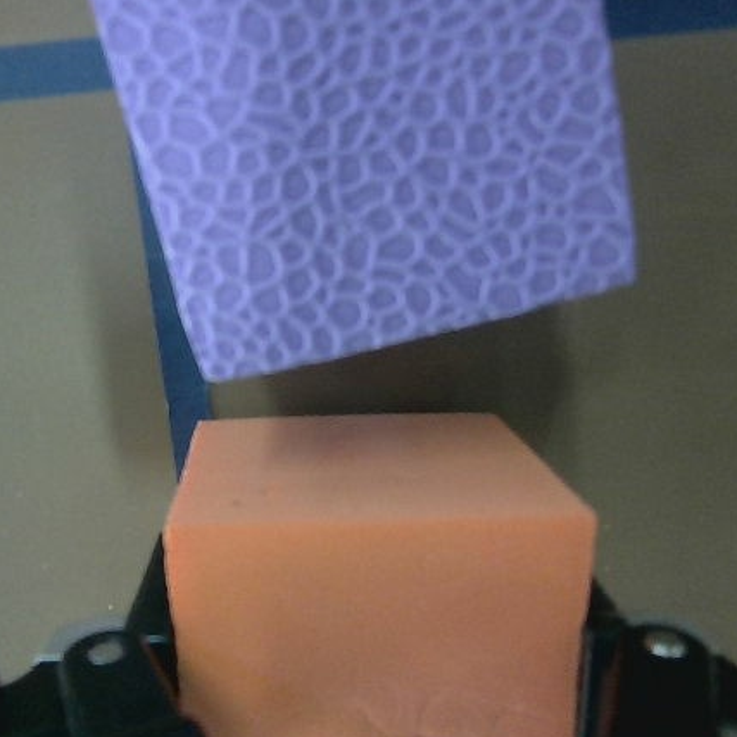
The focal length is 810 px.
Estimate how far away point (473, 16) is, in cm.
9.4
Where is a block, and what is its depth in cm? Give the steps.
Position in the image: (378, 575)
Opposite edges: (171, 600), (585, 600)
Span in pixels = 585 − 171 = 414 px
Actual span ≈ 5.9 cm
Distance from the camera = focal length × actual span ÷ span in pixels = 810 × 5.9 ÷ 414 = 11.5 cm
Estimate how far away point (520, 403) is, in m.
0.174
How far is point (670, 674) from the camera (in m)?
0.100
